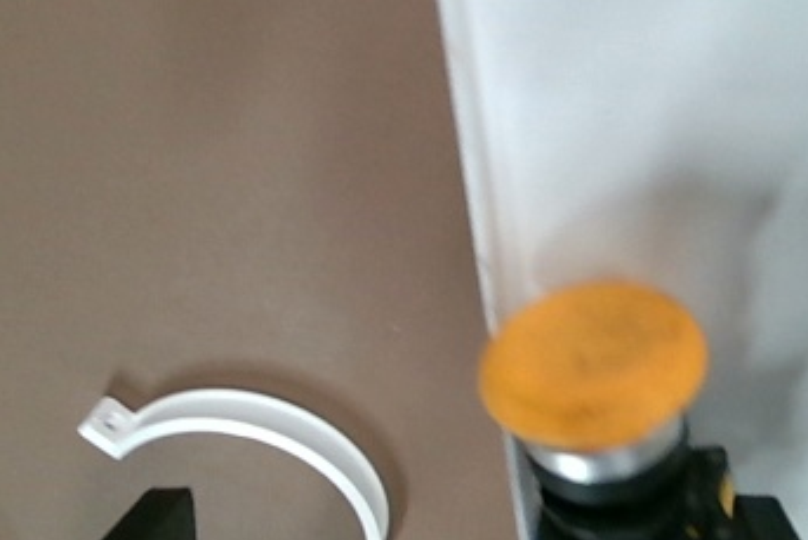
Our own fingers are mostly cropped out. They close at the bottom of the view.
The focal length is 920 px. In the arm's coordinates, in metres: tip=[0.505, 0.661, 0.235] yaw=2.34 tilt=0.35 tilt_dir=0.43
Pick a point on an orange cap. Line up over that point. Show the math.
Orange cap: pixel (594, 361)
Going straight down, the gripper lands at: (568, 79)
Gap right in the picture ≈ 0.021 m
Gap up in the picture ≈ 0.031 m, after correcting for the viewing angle (in raw pixels, the point is below the landing spot)
Picture right, in the arm's axes = (cos(yaw), sin(yaw)) = (cos(2.34), sin(2.34)) = (-0.696, 0.718)
Picture up, in the arm's axes = (-sin(yaw), cos(yaw)) = (-0.718, -0.696)
Move = gap right × picture right + gap up × picture up = 0.021 × (-0.696, 0.718) + 0.031 × (-0.718, -0.696) = (-0.037, -0.006) m
Target = tip + move = (0.505, 0.661) + (-0.037, -0.006) = (0.468, 0.655) m
Distance to move = √((-0.037)² + (-0.006)²) = 0.037 m
Lined up to begin with (within 0.02 m)? 0.037 ≥ 0.02, so no
